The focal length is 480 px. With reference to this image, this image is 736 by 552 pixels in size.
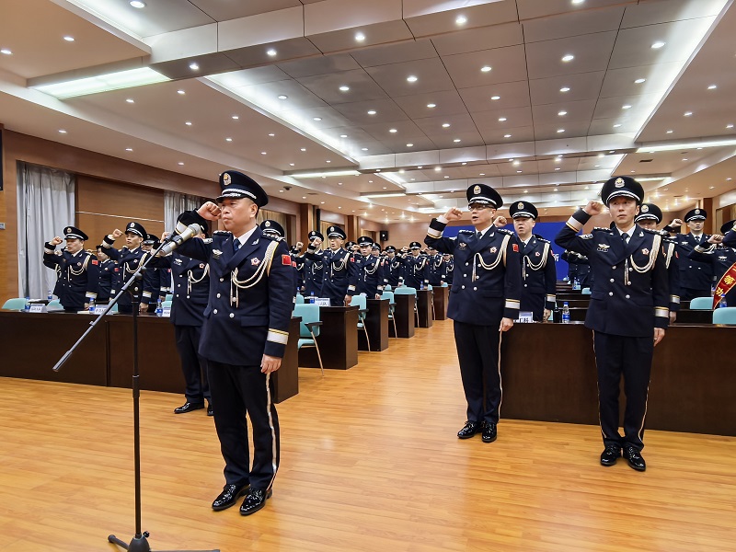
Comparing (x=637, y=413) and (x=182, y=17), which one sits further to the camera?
(x=182, y=17)

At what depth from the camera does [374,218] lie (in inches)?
1104

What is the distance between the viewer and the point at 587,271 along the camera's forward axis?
1070 cm

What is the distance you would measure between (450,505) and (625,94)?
29.8 feet

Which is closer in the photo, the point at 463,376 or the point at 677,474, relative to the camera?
the point at 677,474

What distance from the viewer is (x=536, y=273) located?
491cm

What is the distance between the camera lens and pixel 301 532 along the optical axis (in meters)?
2.31

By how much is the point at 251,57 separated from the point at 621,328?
555 cm

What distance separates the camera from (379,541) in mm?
2217

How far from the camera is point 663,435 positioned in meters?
3.58

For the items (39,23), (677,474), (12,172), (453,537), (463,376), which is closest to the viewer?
(453,537)

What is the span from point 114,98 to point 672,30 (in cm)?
857

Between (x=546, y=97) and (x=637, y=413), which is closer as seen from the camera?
(x=637, y=413)

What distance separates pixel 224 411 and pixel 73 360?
3.97 metres

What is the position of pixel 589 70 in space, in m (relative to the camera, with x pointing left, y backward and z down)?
(-3.61, -7.81, -3.35)

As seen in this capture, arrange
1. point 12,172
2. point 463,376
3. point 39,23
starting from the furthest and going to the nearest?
point 12,172 → point 39,23 → point 463,376

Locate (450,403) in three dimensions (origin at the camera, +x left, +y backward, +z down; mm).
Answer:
(-788, -4582, 1219)

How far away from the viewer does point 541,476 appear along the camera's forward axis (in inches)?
115

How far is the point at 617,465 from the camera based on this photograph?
3.07m

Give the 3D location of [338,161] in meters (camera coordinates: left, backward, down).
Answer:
(0.84, -13.52, -3.23)

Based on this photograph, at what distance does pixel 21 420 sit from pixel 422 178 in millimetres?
15237

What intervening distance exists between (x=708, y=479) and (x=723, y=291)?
252cm

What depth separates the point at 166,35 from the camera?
645 centimetres
